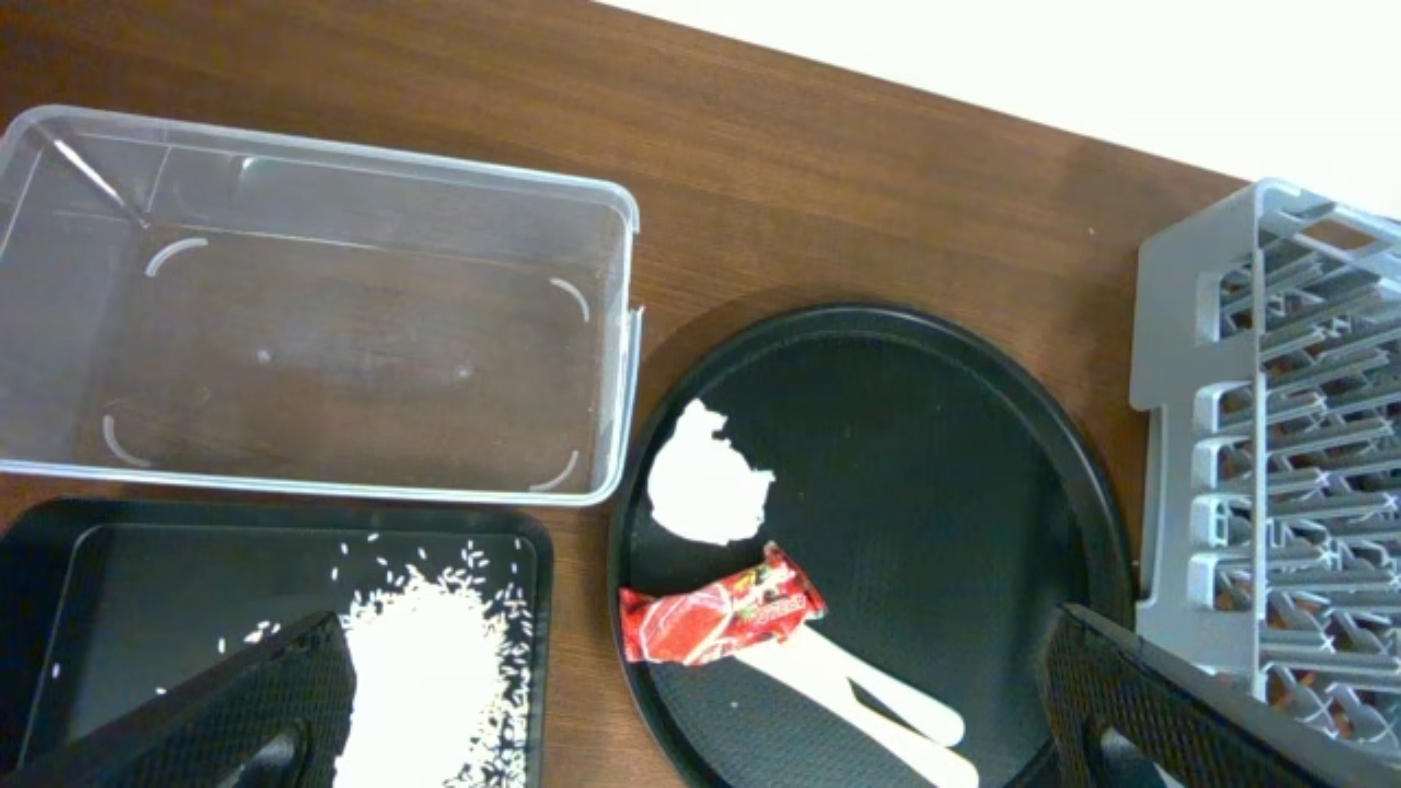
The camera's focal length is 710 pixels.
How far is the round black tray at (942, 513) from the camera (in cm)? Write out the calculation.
Real span ≈ 36.3 cm
Edge pixels: (646, 428), (1130, 618)
Apparent span = sqrt((1130 - 646)^2 + (618 - 428)^2) = 520 px
Depth = focal length * real span / apparent span = 710 * 36.3 / 520 = 49.6 cm
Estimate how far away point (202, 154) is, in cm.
38.2
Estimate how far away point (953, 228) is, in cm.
57.7
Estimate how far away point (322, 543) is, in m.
0.412
